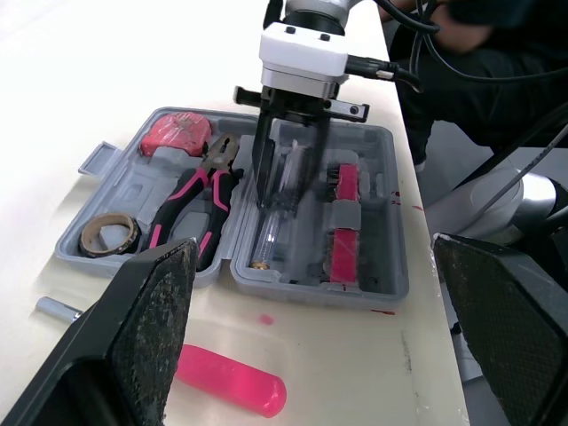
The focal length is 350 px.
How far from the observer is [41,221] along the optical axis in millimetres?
270

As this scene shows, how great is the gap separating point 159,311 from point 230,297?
157 millimetres

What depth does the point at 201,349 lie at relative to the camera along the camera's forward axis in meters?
0.20

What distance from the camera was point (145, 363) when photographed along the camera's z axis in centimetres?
6.5

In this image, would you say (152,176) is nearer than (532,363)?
No

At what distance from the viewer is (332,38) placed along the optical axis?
17.9cm

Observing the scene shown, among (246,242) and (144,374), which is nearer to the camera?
(144,374)

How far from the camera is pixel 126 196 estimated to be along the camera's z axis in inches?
11.03

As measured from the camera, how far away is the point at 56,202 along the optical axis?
284 millimetres

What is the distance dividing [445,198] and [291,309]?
0.33 m

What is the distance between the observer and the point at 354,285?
218mm

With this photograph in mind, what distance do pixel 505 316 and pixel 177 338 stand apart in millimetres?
72

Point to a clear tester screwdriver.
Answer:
(271, 231)

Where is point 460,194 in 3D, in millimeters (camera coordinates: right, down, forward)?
(219, -28, 436)

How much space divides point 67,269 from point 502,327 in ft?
0.84

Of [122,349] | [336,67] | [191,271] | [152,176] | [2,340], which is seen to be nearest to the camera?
[122,349]

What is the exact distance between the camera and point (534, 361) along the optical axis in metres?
0.06

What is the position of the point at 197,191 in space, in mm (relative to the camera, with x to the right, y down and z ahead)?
(-71, -20, 280)
